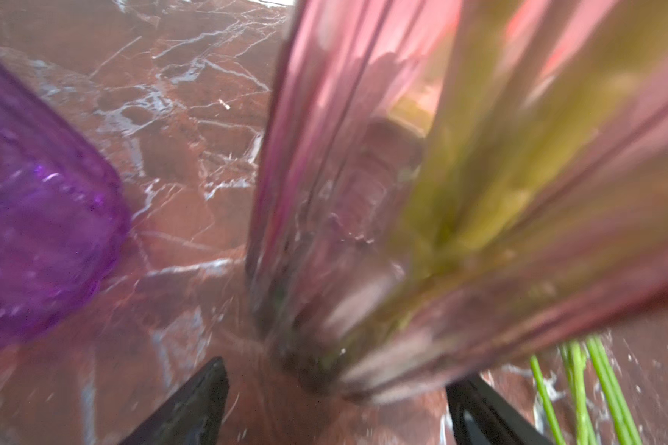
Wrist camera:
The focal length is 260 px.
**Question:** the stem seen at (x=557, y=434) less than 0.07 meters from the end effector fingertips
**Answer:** no

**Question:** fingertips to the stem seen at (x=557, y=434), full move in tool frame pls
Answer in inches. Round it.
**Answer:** Using the gripper's own axes, the move from the fingertips to the stem seen at (x=557, y=434) is 5 inches to the right, 3 inches down and 1 inch forward.

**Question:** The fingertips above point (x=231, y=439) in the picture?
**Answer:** Yes.

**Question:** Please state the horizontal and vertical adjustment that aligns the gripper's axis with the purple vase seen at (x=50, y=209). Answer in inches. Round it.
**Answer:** Go 4 inches to the left and 2 inches up.

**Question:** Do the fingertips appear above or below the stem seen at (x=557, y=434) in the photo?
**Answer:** The fingertips appear above the stem seen at (x=557, y=434) in the photo.

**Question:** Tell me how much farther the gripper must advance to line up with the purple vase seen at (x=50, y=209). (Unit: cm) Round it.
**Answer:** 3 centimeters in the pointing direction.

